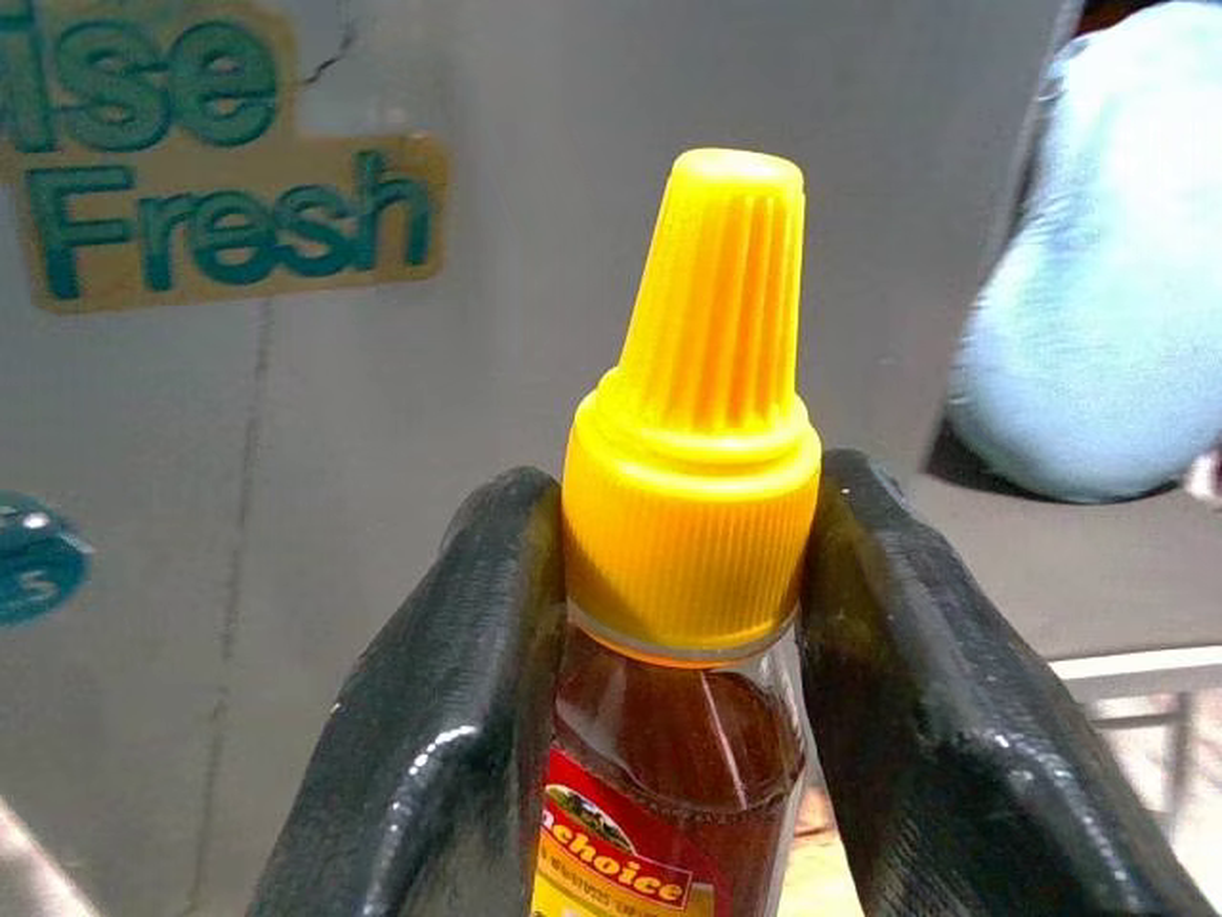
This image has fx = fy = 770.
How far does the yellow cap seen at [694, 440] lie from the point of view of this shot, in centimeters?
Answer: The yellow cap seen at [694, 440] sits about 7.3 cm away.
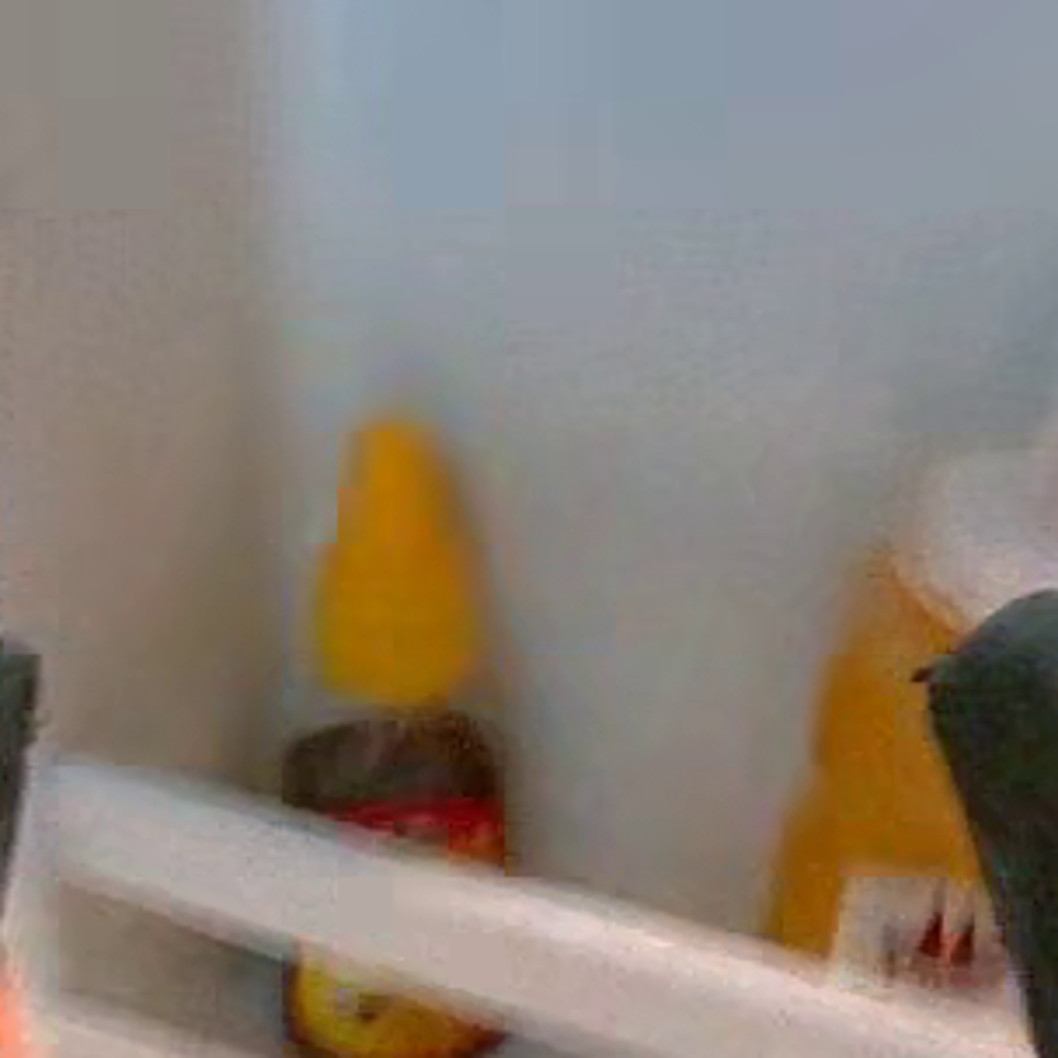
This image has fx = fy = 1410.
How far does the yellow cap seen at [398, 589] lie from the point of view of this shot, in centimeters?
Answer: The yellow cap seen at [398, 589] sits about 25.9 cm away.
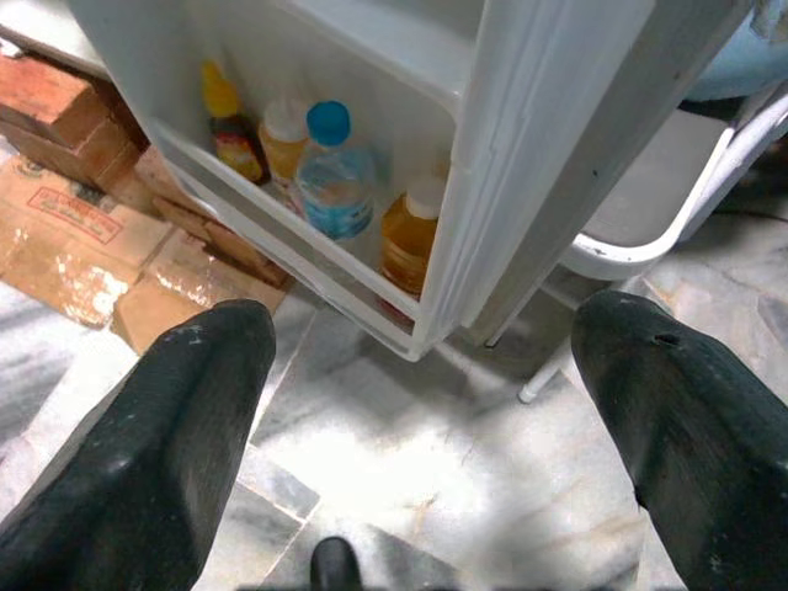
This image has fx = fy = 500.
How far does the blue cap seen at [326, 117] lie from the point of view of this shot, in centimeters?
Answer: The blue cap seen at [326, 117] sits about 37.2 cm away.
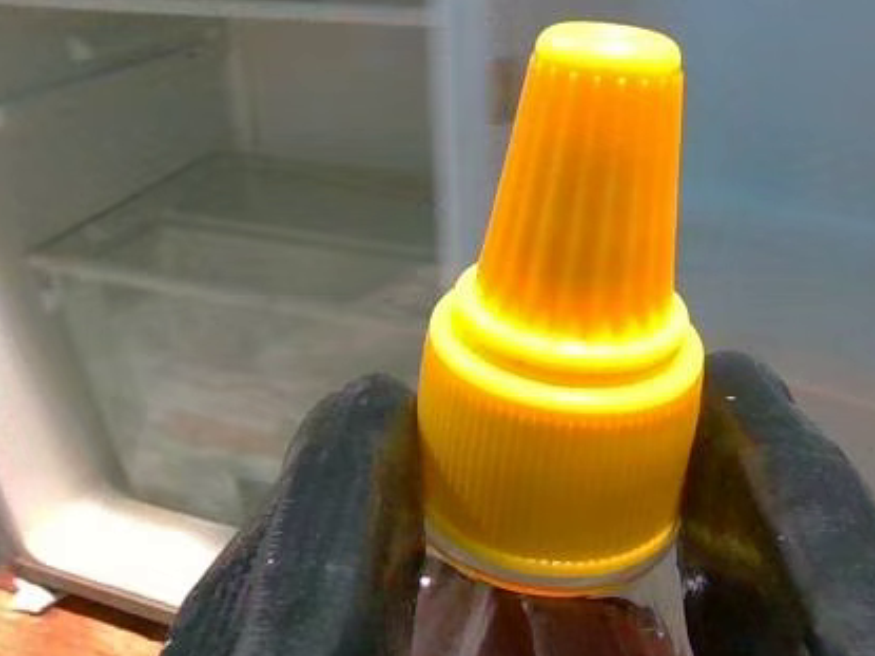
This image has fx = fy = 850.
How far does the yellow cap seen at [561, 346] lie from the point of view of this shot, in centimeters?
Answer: The yellow cap seen at [561, 346] sits about 7.2 cm away.
